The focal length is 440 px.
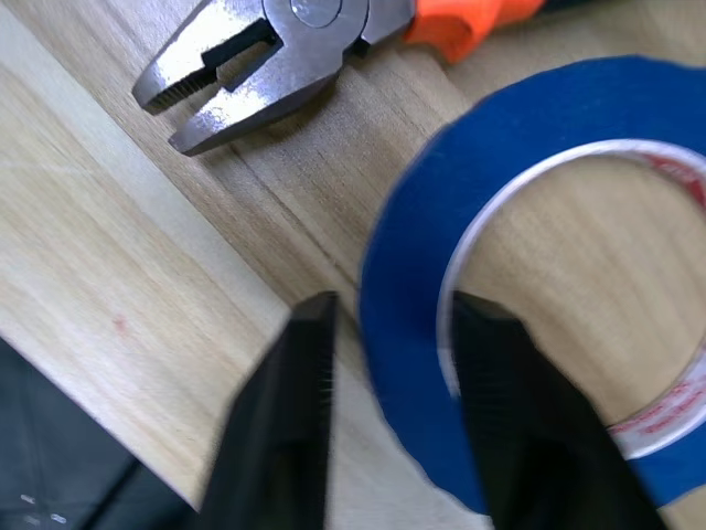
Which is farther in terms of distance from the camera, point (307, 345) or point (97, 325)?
point (97, 325)

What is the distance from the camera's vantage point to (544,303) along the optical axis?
11.8 cm

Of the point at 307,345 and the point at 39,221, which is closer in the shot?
the point at 307,345

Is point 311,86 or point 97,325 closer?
point 311,86

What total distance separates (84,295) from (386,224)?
0.256 feet

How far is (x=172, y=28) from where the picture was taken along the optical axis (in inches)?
3.75

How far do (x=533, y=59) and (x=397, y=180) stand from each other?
43 millimetres

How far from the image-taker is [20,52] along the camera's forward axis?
0.319ft

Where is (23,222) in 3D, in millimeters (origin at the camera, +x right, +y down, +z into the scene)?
(-79, -10, 105)

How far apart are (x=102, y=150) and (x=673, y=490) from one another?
18.0 cm

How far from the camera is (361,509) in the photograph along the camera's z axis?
0.127 m

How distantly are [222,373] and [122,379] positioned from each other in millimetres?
26

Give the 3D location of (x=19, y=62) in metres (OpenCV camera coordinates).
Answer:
(-0.074, -0.046, 0.098)

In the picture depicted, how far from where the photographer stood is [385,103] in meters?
0.102

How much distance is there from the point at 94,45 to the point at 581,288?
136 millimetres

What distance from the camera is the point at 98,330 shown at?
11.2 cm

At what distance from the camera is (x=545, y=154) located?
0.103 metres

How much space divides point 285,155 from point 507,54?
0.058 meters

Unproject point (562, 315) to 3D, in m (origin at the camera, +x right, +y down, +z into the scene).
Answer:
(0.059, 0.014, 0.120)

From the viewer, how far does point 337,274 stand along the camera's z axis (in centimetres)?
11.0

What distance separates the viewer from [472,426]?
85 mm
